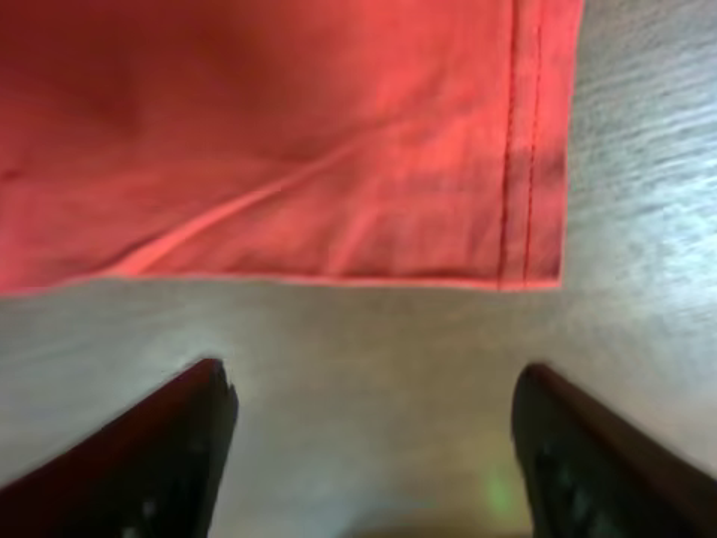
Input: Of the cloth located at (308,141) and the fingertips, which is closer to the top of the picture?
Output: the cloth located at (308,141)
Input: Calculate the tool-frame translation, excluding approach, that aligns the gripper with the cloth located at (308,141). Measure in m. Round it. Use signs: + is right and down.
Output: -0.02, -0.05
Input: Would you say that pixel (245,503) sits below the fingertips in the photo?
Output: yes
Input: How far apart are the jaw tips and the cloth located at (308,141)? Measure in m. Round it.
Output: 0.08
